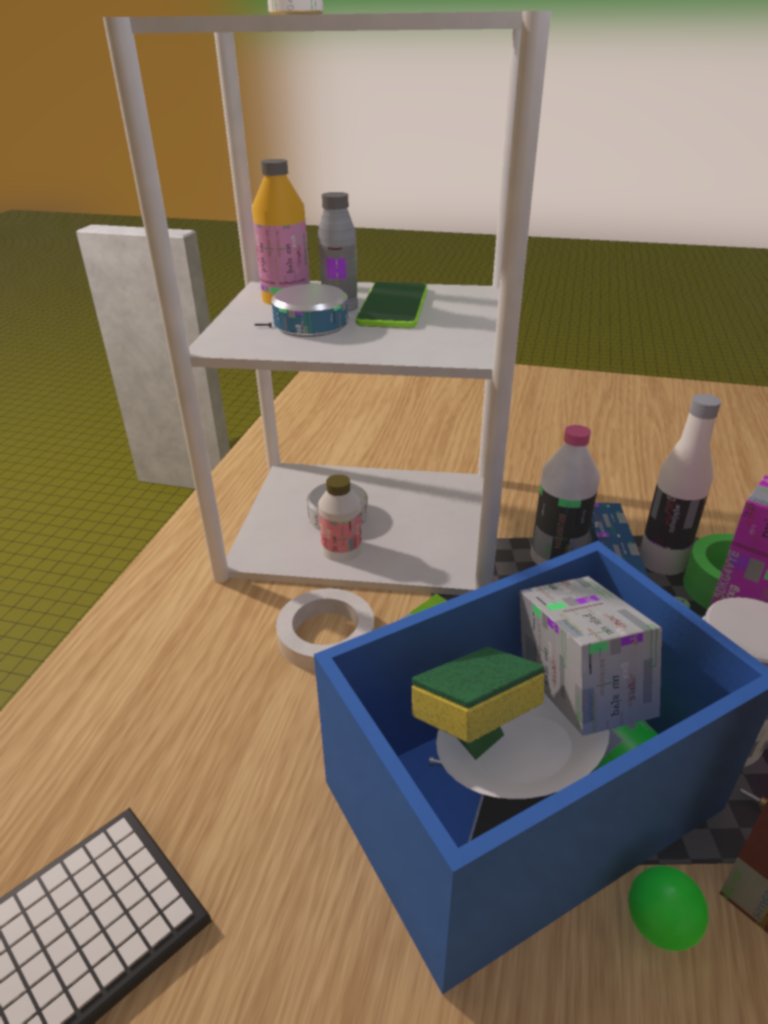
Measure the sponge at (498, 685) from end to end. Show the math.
Physical span ≈ 10.8 cm
Opposite edges: (419, 718), (543, 667)
Apparent span = √((543 − 419)² + (718 − 667)²) = 134 px
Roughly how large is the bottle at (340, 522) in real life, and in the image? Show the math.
Physical span ≈ 11.5 cm
Opposite edges: (337, 474), (343, 561)
Apparent span = √((343 − 337)² + (561 − 474)²) = 87 px
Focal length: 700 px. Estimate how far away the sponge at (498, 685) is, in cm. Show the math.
Depth = focal length × physical span ÷ apparent span = 700 × 10.8 ÷ 134 = 56.4 cm
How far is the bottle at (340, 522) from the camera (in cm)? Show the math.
Depth = focal length × physical span ÷ apparent span = 700 × 11.5 ÷ 87 = 92.5 cm
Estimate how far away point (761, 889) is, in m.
0.527
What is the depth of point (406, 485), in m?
1.053
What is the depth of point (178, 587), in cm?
88.5
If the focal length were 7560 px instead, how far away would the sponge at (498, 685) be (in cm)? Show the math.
Depth = focal length × physical span ÷ apparent span = 7560 × 10.8 ÷ 134 = 609.3 cm
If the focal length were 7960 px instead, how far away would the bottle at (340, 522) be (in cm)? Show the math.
Depth = focal length × physical span ÷ apparent span = 7960 × 11.5 ÷ 87 = 1052.2 cm
